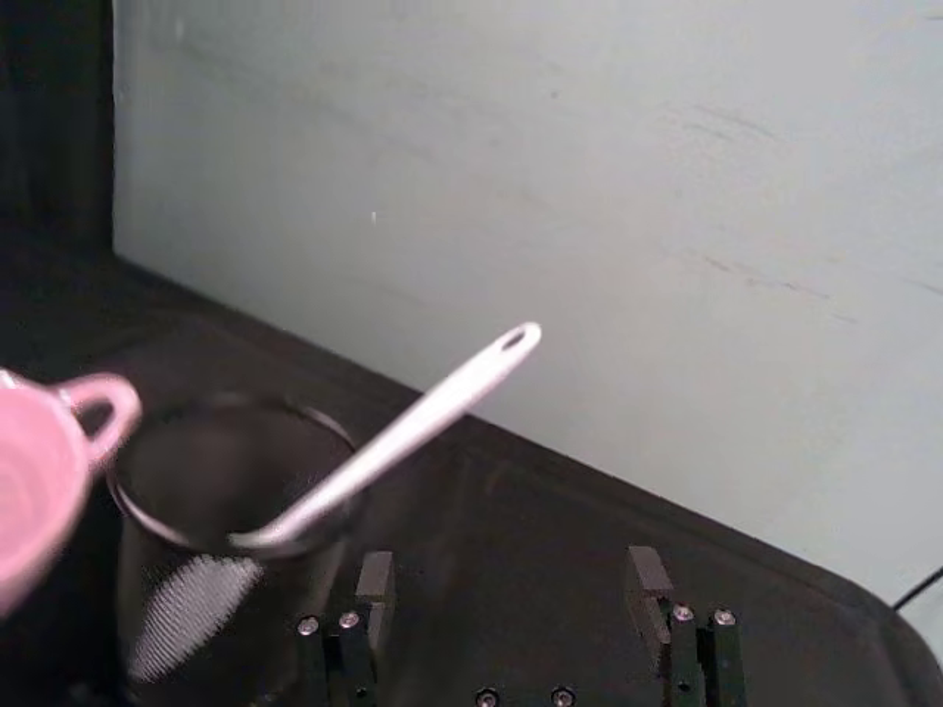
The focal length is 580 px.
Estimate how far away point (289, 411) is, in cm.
25.4
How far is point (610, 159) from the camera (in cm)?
66.8
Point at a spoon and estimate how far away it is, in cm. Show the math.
Location: (405, 427)
Opposite edges: (247, 550), (541, 332)
Apparent size = √((541 − 247)² + (550 − 332)²) = 366 px
True size ≈ 12.5 cm
Distance = focal length × true size / apparent size = 580 × 12.5 / 366 = 19.8 cm
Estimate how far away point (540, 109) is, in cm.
67.1
